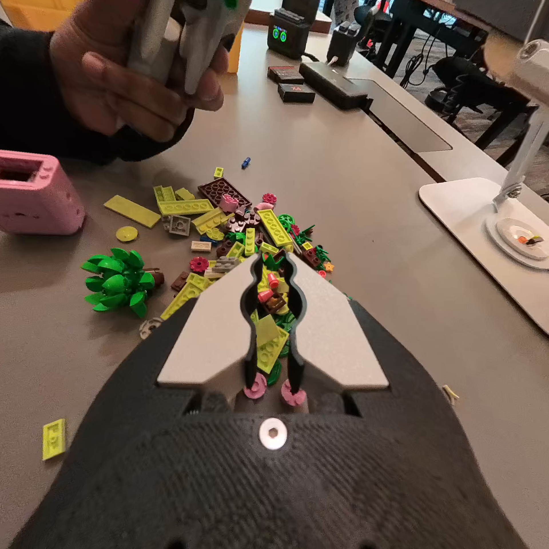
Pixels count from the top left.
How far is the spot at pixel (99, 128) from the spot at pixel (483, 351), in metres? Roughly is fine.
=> About 0.38 metres
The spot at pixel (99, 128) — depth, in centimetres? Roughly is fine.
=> About 20 centimetres
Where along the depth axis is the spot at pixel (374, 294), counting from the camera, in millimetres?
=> About 209 millimetres
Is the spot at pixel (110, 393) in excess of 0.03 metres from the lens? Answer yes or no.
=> Yes
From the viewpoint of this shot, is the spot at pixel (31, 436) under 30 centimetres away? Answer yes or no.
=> Yes
